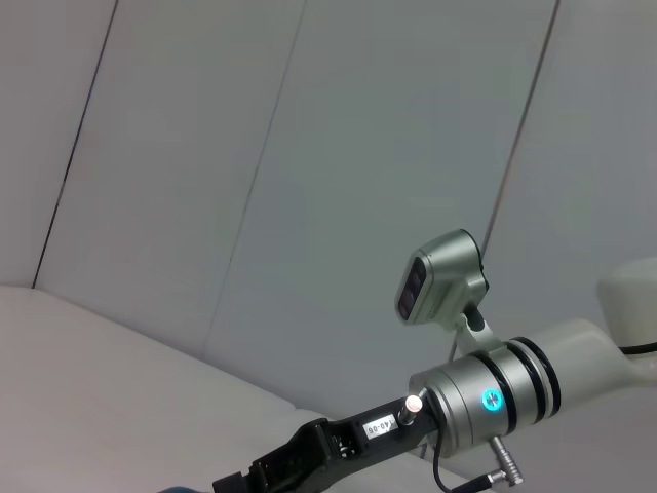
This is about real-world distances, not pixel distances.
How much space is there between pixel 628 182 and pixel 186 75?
0.722 m

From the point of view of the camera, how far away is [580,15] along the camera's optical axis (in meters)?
0.814

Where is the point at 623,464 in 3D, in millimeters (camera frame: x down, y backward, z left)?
(255, -751, -359)

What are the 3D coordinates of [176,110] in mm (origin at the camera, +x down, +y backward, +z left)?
(-245, -1095, 254)

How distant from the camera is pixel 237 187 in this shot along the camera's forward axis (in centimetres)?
102.8

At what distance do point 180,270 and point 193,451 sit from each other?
0.480 metres

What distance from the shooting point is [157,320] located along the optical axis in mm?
1075

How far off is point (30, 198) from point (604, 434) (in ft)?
3.254

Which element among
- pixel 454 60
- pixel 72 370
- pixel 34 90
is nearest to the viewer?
pixel 72 370

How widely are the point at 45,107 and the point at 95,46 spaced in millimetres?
151

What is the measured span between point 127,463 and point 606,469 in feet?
1.826

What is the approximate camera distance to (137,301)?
3.600ft

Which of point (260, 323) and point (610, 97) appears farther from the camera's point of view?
point (260, 323)

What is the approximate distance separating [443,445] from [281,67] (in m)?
0.728

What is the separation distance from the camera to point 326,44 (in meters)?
0.977

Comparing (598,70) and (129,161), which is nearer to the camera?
(598,70)

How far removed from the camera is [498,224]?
0.839 m

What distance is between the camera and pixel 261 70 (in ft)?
3.369

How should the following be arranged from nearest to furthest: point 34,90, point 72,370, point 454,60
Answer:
1. point 72,370
2. point 454,60
3. point 34,90

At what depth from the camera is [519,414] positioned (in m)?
0.443

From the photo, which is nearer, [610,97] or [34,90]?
[610,97]

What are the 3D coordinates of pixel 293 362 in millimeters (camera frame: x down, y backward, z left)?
(170, -955, 44)

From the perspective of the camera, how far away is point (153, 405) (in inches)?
28.79
